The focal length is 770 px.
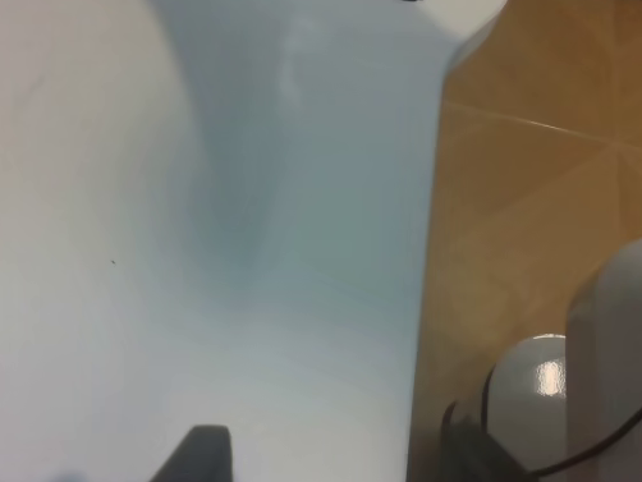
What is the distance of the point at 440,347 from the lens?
115.2 cm

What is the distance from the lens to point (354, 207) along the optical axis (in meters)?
0.272

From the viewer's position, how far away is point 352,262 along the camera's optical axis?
26.3 cm

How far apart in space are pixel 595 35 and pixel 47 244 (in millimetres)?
1429

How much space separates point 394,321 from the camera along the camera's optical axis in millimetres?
257

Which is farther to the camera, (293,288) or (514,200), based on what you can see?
(514,200)

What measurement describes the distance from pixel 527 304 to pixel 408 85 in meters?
0.969

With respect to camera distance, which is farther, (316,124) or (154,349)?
(316,124)

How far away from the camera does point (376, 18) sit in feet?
1.014

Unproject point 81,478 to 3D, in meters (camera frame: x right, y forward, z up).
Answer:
(-0.067, 0.218, -0.067)

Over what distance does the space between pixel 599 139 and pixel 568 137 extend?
5.9 cm

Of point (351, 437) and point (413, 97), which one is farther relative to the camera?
point (413, 97)

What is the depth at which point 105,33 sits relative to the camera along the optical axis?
0.281 metres

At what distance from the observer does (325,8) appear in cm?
30.6

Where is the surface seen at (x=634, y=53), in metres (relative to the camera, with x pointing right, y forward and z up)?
(0.591, 1.482, 0.354)

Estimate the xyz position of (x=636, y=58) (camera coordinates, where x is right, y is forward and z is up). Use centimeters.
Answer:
(59.2, 147.8, 34.3)

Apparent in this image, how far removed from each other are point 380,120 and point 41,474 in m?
0.165

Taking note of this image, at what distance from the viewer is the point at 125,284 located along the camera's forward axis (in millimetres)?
244

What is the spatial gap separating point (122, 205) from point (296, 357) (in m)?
0.076

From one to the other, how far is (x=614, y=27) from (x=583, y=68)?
0.436ft

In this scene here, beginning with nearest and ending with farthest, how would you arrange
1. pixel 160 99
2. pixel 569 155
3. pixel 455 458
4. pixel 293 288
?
pixel 455 458 → pixel 293 288 → pixel 160 99 → pixel 569 155

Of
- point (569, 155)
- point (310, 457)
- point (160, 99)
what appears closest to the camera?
point (310, 457)

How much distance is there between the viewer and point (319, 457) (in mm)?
232
